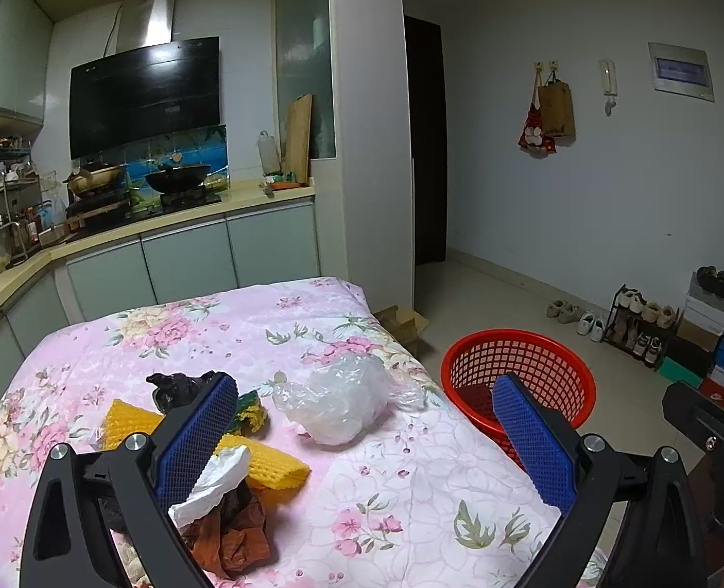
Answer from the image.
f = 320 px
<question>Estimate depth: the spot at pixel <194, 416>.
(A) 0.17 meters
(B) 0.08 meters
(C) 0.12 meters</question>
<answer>(B)</answer>
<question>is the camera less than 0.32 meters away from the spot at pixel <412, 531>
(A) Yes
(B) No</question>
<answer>(A)</answer>
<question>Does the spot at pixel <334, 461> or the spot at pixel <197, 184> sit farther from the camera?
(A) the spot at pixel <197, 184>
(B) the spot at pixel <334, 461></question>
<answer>(A)</answer>
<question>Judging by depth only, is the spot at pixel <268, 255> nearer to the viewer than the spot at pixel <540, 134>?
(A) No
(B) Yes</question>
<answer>(B)</answer>
